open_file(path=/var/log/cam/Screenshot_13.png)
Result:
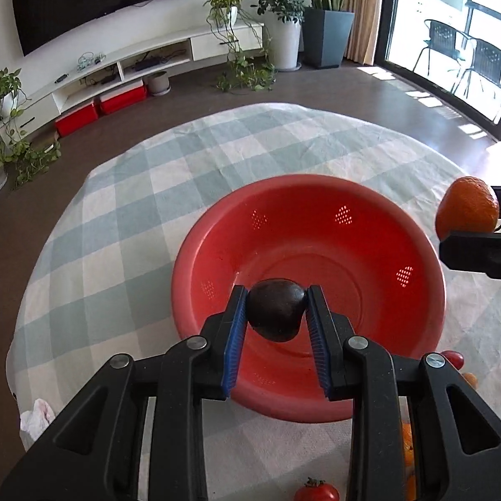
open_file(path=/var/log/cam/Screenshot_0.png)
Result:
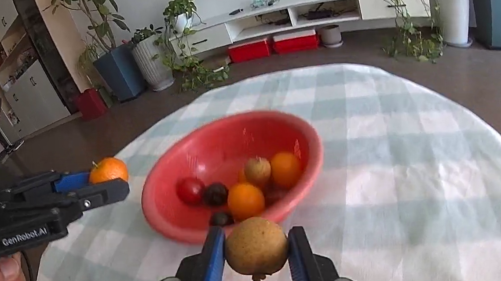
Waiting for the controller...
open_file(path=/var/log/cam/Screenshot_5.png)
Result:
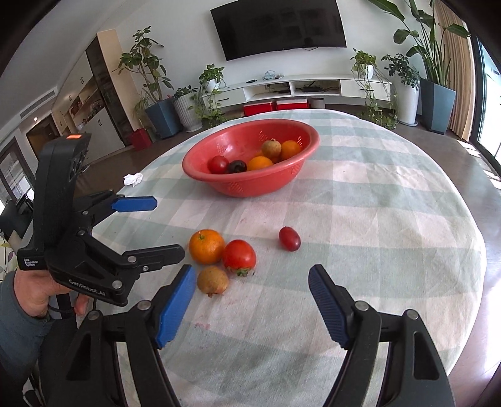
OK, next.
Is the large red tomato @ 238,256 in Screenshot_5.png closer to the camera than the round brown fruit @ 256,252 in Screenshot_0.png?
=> No.
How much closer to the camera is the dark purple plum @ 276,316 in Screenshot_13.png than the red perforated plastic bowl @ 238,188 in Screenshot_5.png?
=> 11.5 cm.
